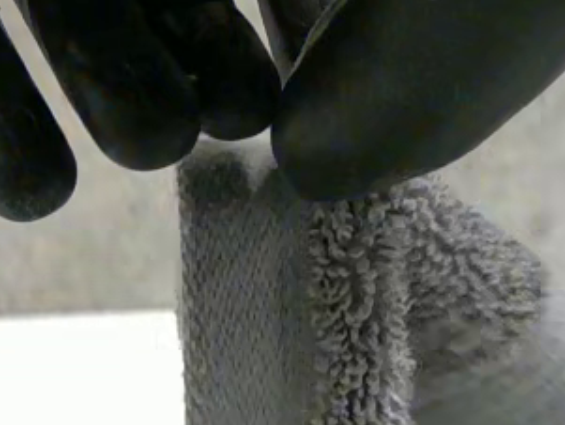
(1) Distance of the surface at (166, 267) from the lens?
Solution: About 27.6 inches from the camera.
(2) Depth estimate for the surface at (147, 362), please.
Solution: That's 23.3 inches.
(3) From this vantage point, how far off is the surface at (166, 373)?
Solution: It's 22.6 inches away.
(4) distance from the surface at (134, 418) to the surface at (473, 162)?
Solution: It comes to 16.8 inches.
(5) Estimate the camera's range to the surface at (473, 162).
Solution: Maybe 29.5 inches.
